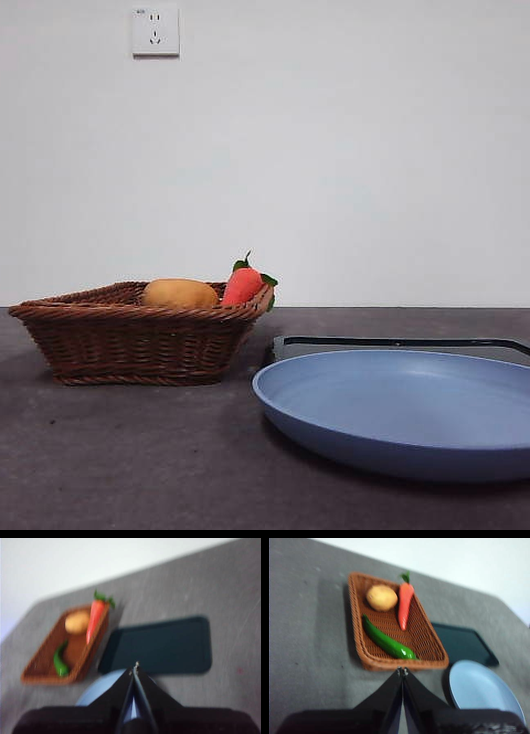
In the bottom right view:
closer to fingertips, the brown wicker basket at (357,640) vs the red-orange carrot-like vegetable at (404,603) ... The brown wicker basket.
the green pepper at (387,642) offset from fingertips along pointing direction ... 23.3 cm.
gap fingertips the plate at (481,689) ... 39.8 cm.
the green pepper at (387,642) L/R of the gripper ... Left.
